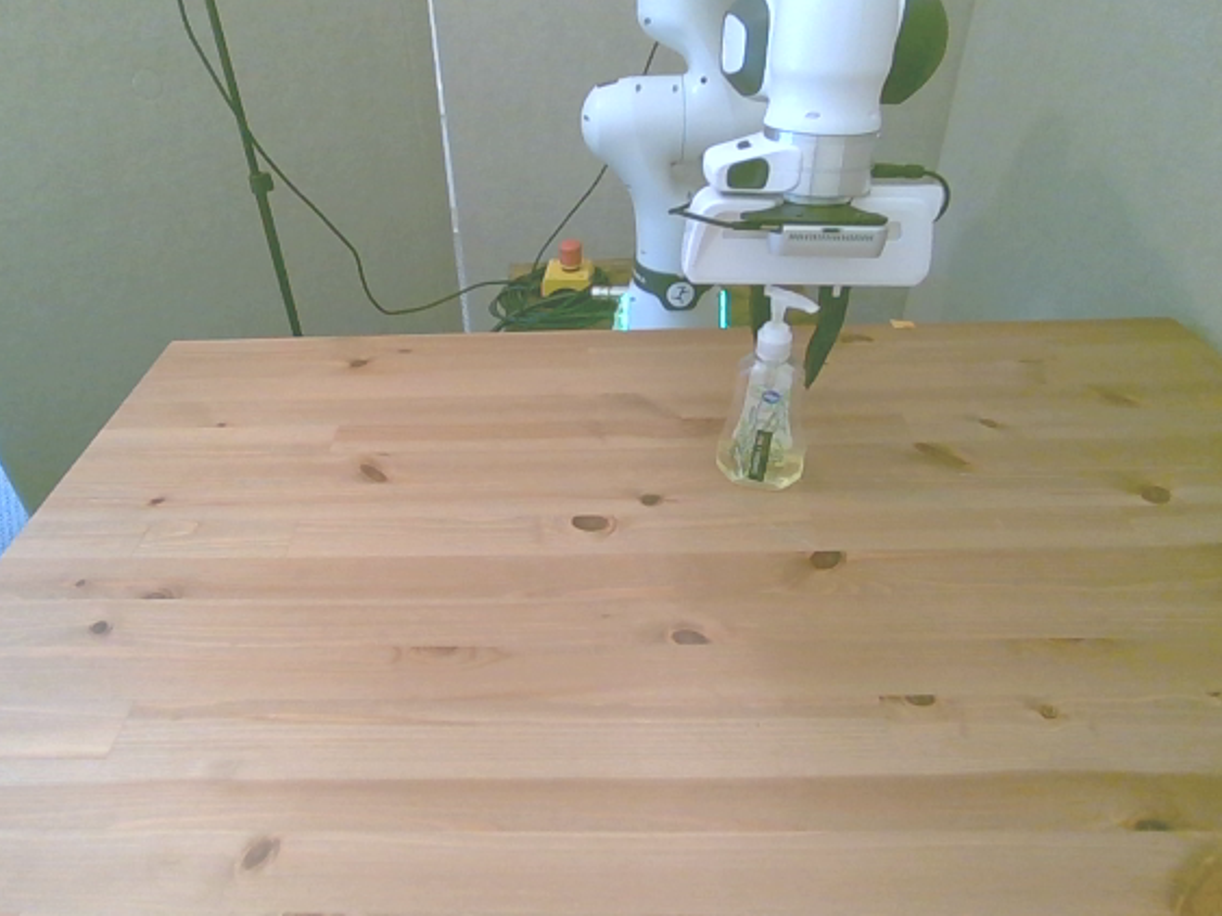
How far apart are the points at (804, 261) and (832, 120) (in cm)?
11.6
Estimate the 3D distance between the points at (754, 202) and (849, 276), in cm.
10.5
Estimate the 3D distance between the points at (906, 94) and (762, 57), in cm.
14.4
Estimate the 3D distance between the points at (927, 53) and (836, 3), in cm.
14.4
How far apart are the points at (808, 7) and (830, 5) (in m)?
0.015
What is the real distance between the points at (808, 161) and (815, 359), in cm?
18.0
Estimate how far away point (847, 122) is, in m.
0.616
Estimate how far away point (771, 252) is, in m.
0.688
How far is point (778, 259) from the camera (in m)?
0.690
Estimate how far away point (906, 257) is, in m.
0.684
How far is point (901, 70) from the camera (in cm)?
68.8
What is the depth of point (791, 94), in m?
0.625
